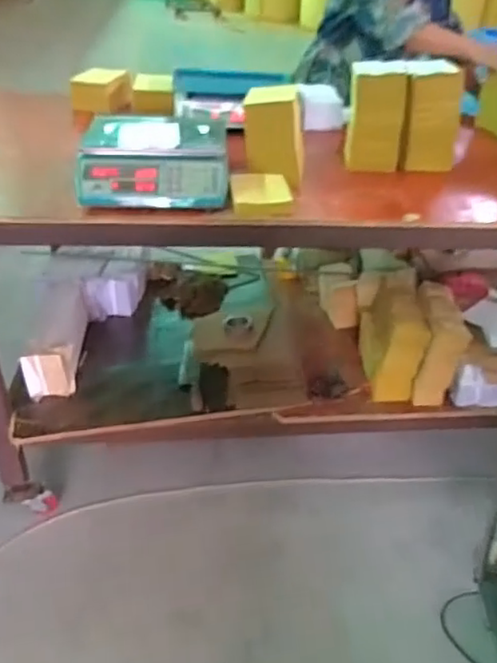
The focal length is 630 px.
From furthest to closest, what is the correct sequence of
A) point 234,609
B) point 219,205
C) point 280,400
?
point 280,400, point 234,609, point 219,205

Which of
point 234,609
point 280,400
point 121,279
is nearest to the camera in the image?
point 234,609

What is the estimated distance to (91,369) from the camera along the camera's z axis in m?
1.86

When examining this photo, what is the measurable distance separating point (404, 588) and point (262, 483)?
416 millimetres

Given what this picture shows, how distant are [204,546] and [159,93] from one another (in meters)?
1.25

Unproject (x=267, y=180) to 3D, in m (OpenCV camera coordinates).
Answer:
(0.041, -0.319, 1.342)

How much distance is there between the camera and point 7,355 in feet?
6.83

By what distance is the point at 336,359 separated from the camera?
5.817 feet

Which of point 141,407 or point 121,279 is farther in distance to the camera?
point 121,279

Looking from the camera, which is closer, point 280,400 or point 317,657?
point 317,657

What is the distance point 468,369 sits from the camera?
1.52m

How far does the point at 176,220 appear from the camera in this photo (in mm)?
1296

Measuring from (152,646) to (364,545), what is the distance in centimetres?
53.0

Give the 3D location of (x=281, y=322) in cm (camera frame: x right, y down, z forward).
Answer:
(8.8, -2.3, 163.7)

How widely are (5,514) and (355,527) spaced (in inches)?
45.97

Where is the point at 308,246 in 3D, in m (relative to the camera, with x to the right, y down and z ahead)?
(0.190, -0.266, 1.967)

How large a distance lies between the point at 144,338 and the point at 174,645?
0.88 m

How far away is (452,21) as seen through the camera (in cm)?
192.3

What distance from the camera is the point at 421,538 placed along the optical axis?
4.986 ft

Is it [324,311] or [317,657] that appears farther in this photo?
[324,311]

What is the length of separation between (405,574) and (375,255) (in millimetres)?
996

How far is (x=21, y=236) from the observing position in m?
1.34

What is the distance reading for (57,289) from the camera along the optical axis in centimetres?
185.6
